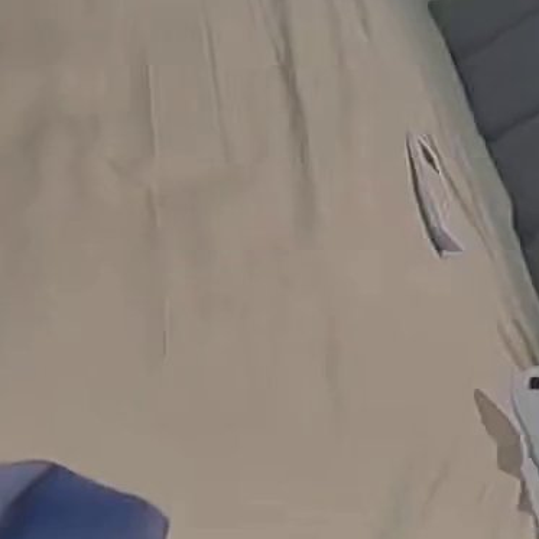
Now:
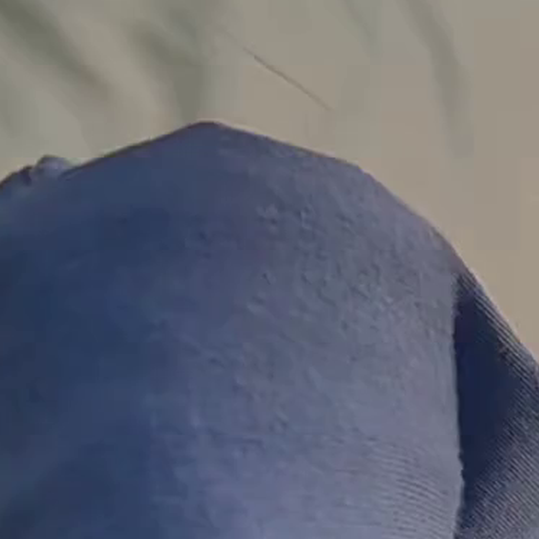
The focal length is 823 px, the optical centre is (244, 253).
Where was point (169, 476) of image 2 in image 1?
moved
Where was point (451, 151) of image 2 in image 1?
out of view
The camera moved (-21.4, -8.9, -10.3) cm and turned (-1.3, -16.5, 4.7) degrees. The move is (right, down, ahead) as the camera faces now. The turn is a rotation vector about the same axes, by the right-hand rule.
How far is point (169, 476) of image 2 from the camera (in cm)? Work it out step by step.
Match in image 1: it moved, so can't triangulate
Depth ≈ 7.8 cm
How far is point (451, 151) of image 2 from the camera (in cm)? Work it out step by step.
Match in image 1: out of view, so can't triangulate
Depth ≈ 39.3 cm
